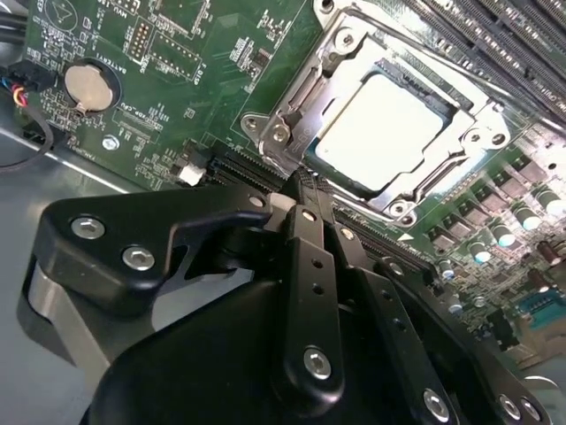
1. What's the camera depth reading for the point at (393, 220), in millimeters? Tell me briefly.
180 mm from the camera.
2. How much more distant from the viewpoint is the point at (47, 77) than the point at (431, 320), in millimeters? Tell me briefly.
46 mm, approximately.
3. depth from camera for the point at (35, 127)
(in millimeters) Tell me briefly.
158 mm.
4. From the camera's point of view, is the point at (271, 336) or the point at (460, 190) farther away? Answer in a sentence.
The more distant is the point at (460, 190).
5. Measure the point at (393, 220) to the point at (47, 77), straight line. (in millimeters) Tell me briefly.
approx 171 mm
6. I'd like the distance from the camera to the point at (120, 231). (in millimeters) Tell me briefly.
Maybe 74 mm.
